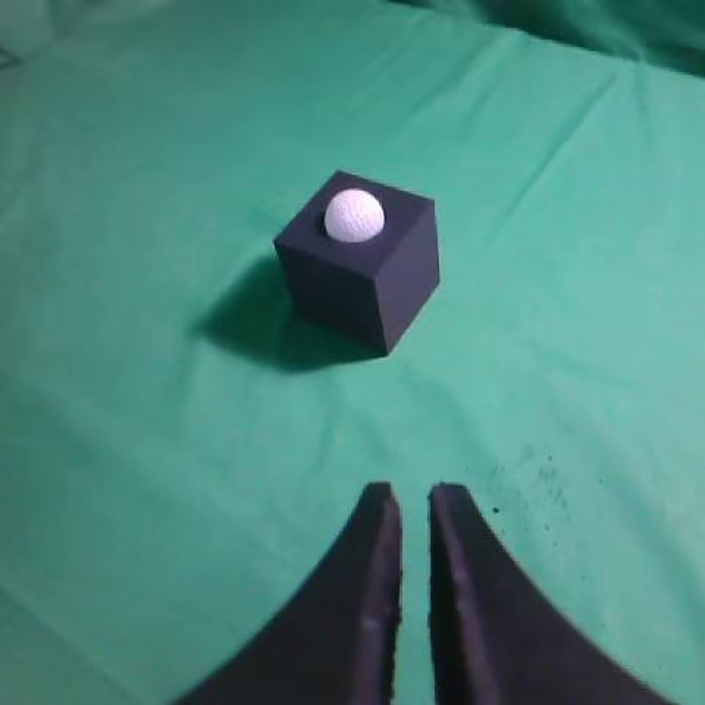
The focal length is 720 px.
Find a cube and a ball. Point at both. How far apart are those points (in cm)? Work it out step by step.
Cube: at (389, 281), depth ≈ 46.7 cm
Ball: at (354, 216), depth ≈ 46.5 cm
Offset in the image plane ≈ 4.7 cm
Depth offset = 46.7 − 46.5 = 0.2 cm
Total distance = √(offset in the image plane² + depth offset²) = √(4.7² + 0.2²) = 4.7 cm
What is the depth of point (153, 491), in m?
0.456
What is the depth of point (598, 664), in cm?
6.9
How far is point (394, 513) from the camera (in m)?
0.101
